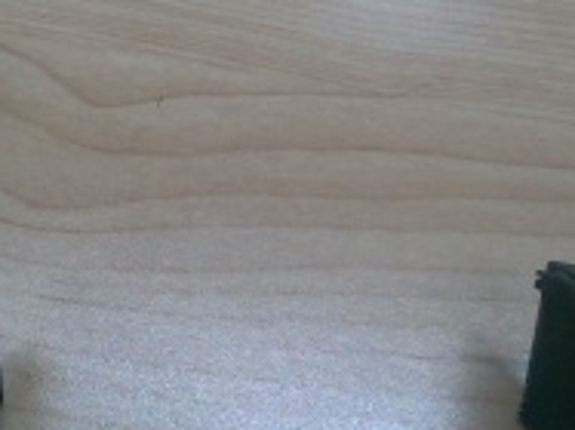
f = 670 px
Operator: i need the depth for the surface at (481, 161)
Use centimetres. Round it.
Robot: 13
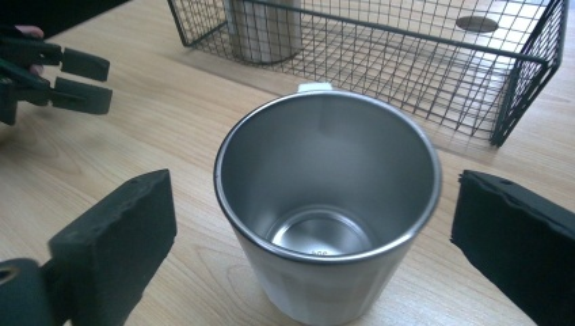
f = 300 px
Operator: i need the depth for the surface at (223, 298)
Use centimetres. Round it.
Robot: 18
